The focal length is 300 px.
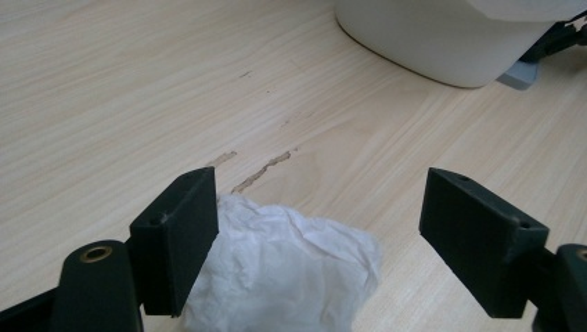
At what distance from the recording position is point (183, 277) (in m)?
0.07

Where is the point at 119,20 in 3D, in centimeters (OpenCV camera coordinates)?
(-15.4, -13.0, 26.4)

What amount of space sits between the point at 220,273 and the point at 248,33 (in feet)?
0.70

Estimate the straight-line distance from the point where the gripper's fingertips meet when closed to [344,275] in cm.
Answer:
7.6

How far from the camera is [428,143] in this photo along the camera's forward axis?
0.24m

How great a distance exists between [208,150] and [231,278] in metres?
0.09

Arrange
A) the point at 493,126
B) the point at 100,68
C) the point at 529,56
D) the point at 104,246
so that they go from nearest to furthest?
the point at 104,246 < the point at 100,68 < the point at 493,126 < the point at 529,56

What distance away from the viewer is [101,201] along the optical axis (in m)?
0.18

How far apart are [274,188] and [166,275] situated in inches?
5.21

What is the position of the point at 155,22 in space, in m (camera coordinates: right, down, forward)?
(-0.124, -0.129, 0.268)

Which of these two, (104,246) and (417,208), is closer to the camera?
(104,246)

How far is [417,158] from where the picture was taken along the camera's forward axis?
23.0 cm

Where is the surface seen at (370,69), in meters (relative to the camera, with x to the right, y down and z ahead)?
(0.070, -0.089, 0.275)

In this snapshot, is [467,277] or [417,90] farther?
[417,90]

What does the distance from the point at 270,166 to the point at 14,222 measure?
0.15 metres

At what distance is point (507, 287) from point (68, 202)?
211 millimetres

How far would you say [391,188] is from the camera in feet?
0.70

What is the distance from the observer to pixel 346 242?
18.1 centimetres

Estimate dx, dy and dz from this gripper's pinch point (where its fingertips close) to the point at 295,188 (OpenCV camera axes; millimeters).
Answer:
(-8, 8, 88)

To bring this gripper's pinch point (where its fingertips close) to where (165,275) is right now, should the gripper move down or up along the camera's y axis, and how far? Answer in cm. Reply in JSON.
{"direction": "down", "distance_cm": 1.7}

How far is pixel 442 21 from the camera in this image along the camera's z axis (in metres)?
0.23

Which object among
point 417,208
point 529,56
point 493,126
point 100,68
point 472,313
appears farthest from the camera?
point 529,56

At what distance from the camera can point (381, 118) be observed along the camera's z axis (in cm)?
24.6

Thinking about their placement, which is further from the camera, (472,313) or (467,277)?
(472,313)

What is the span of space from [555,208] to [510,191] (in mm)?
35

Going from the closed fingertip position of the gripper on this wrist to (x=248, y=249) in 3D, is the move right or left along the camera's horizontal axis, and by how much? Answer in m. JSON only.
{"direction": "left", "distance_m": 0.035}

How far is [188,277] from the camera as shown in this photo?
0.08m
